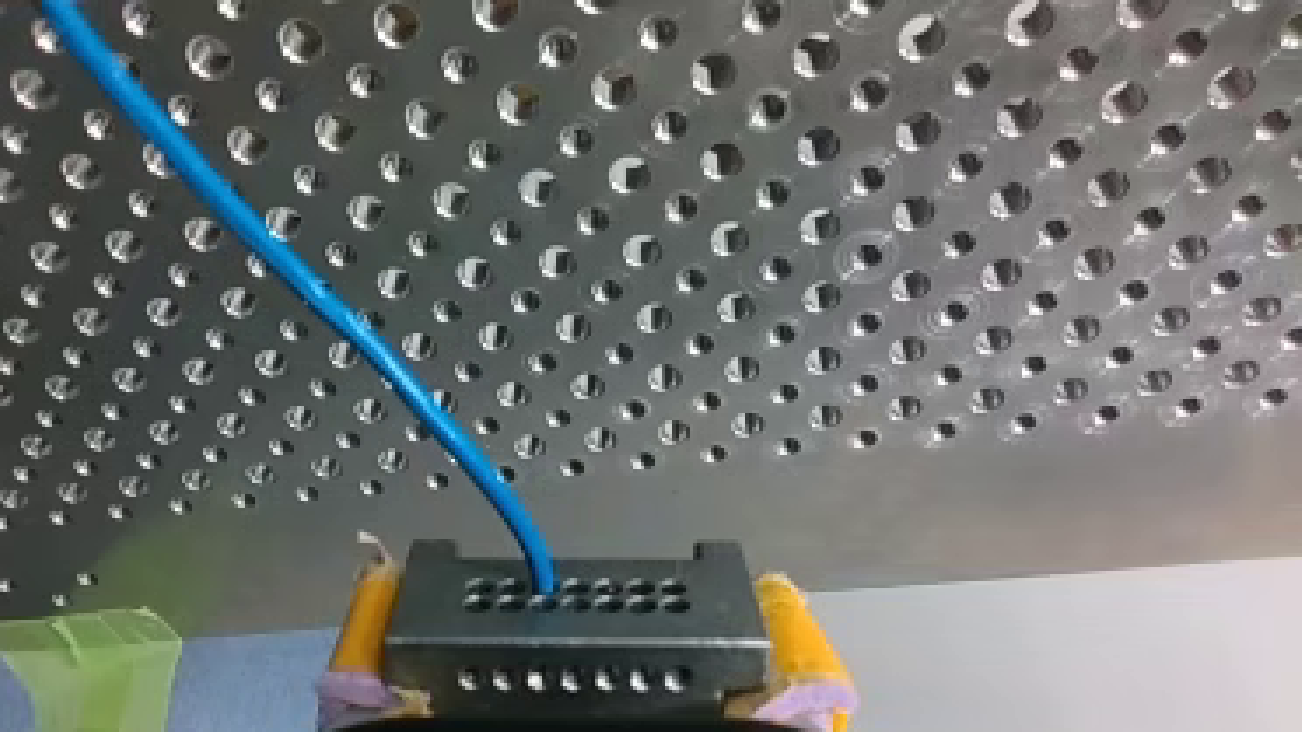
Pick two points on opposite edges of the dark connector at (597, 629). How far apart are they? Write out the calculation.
Real size ≈ 3.9 cm
Edges: (386, 627), (768, 631)
Apparent size = √((768 − 386)² + (631 − 627)²) = 382 px
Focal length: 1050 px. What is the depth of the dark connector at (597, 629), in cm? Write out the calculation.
Distance = focal length × real size ÷ apparent size = 1050 × 3.9 ÷ 382 = 10.7 cm
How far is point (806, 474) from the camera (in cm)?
29.6
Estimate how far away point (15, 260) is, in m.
0.256
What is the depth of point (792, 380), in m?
0.270
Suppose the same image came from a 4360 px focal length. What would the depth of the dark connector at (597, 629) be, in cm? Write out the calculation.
Distance = focal length × real size ÷ apparent size = 4360 × 3.9 ÷ 382 = 44.5 cm
